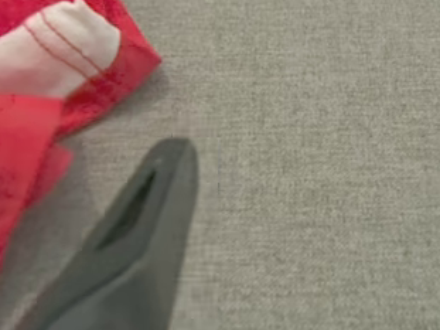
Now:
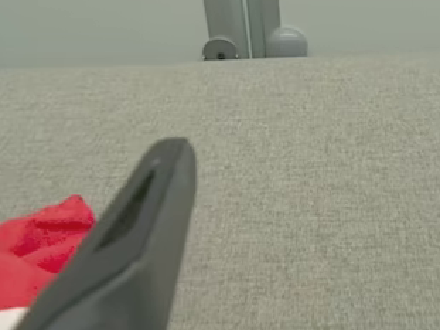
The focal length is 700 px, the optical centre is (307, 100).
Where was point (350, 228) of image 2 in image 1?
out of view
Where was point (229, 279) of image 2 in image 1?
out of view
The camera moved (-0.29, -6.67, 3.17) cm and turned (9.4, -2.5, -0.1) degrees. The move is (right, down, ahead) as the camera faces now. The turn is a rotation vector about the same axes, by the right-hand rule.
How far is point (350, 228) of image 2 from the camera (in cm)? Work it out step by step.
Match in image 1: out of view, so can't triangulate
Depth by eye ≈ 25.4 cm
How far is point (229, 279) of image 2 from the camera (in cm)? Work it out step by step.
Match in image 1: out of view, so can't triangulate
Depth by eye ≈ 23.4 cm
